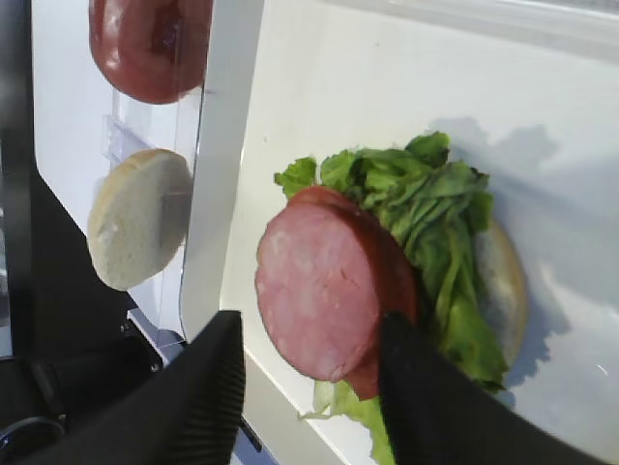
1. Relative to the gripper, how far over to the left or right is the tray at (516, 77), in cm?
6.6 to the right
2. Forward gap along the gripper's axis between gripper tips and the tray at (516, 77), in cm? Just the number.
5.9
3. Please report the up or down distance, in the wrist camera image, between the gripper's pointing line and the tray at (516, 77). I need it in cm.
6.0 up
